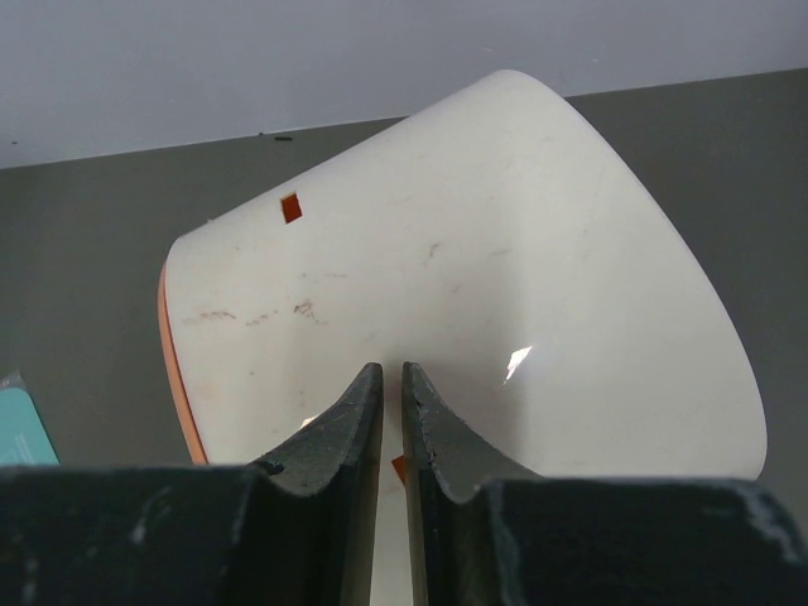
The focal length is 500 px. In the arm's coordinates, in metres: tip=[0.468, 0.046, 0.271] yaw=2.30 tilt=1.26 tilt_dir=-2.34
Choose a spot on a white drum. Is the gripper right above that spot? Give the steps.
White drum: at (505, 253)
Going straight down, the gripper lands at: (391, 374)
Offset right in the image ≈ 0.036 m
Offset up in the image ≈ 0.033 m
Image right, in the arm's axes = (cos(yaw), sin(yaw)) = (cos(2.30), sin(2.30)) = (-0.666, 0.746)
Image up, in the arm's axes = (-sin(yaw), cos(yaw)) = (-0.746, -0.666)
Move = offset right * image right + offset up * image up = 0.036 * (-0.666, 0.746) + 0.033 * (-0.746, -0.666) = (-0.049, 0.005) m
Target = tip + move = (0.468, 0.046) + (-0.049, 0.005) = (0.419, 0.051) m
Distance to move = sqrt((-0.049)^2 + 0.005^2) = 0.049 m
Lined up (within 0.02 m)? 0.049 >= 0.02, so no
